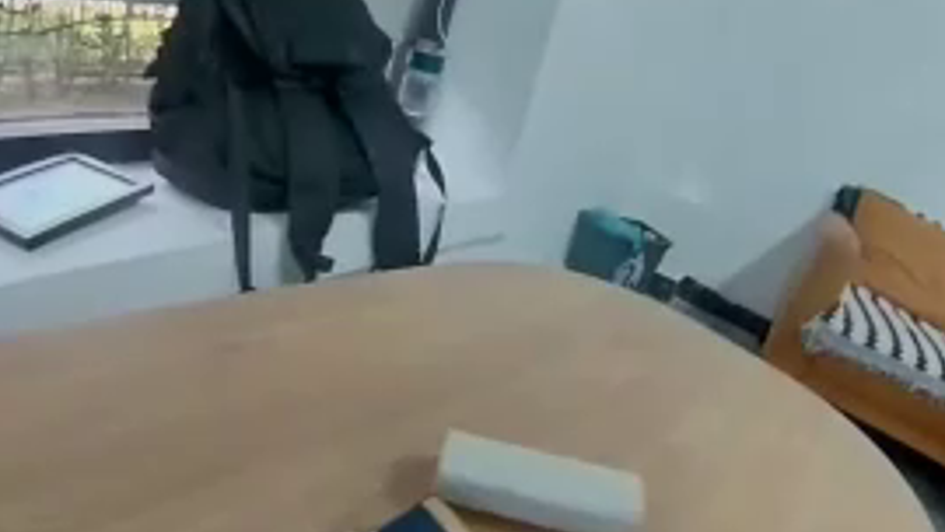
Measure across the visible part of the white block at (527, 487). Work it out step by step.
Actual span ≈ 9.8 cm
Endpoints: (439, 467), (643, 515)
Span in pixels = √((643 - 439)² + (515 - 467)²) = 210 px
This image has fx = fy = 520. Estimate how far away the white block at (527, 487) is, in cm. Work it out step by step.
Distance = focal length × actual span / span in pixels = 520 × 9.8 / 210 = 24.3 cm
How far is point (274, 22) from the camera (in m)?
0.598
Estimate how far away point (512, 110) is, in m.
1.005
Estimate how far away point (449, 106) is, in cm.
107.7
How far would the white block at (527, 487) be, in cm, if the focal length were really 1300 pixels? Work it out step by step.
Distance = focal length × actual span / span in pixels = 1300 × 9.8 / 210 = 60.7 cm
